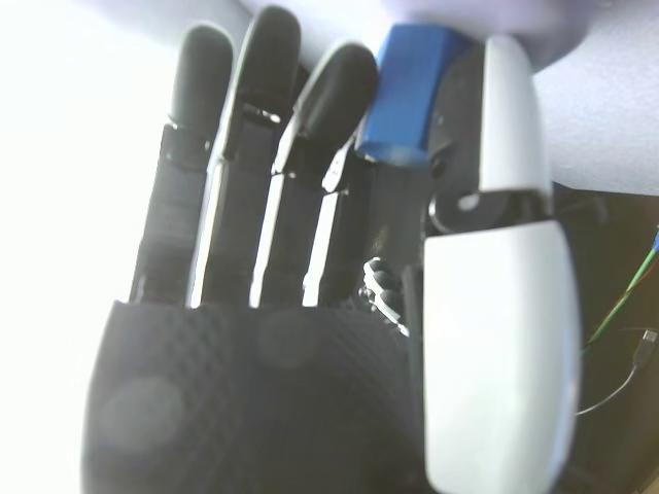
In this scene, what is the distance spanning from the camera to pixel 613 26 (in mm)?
166

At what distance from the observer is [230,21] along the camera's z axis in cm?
44.0
